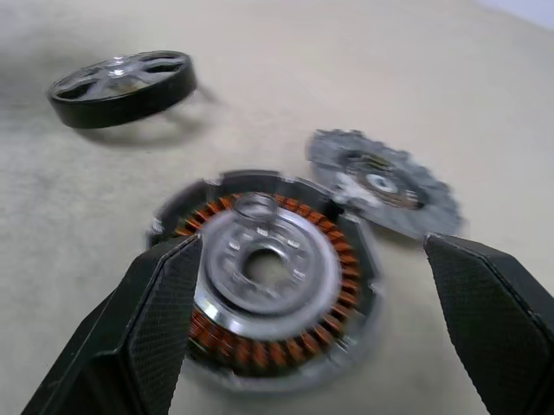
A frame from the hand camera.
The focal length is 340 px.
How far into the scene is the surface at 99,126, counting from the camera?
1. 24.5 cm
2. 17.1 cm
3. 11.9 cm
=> 2
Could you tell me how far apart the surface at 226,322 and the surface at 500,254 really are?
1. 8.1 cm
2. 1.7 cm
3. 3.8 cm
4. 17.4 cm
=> 1
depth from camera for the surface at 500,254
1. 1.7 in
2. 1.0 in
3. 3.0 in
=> 3
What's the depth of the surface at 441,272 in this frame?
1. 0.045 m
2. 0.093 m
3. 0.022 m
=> 2
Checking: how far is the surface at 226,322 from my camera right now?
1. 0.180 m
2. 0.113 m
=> 2
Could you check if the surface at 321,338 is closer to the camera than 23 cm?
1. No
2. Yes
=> 2
